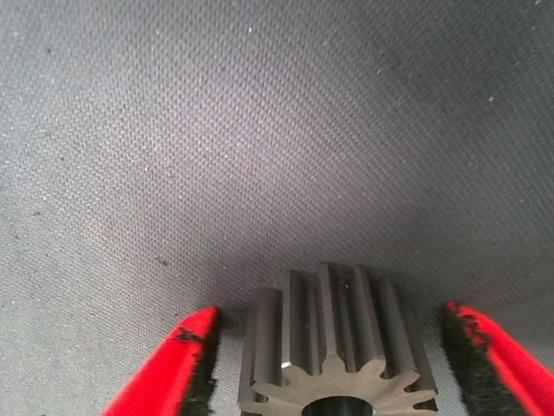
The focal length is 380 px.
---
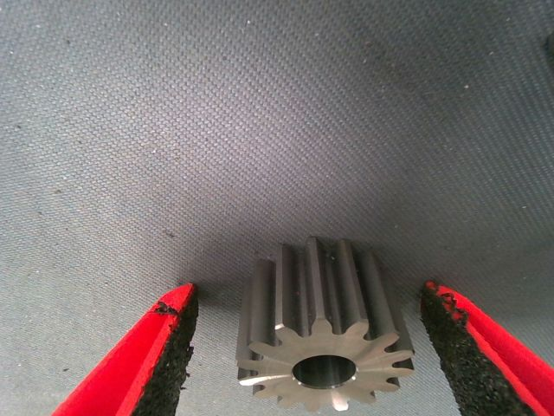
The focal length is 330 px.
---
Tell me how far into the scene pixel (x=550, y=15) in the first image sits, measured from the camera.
Depth: 6.0 cm.
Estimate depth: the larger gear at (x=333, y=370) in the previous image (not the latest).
About 6.9 cm.
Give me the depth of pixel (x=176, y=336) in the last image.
Close to 7.8 cm.
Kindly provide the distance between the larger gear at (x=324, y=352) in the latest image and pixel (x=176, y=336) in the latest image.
Best guess: 3.4 cm.
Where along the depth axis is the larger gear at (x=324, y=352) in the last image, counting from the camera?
7.3 cm or so.
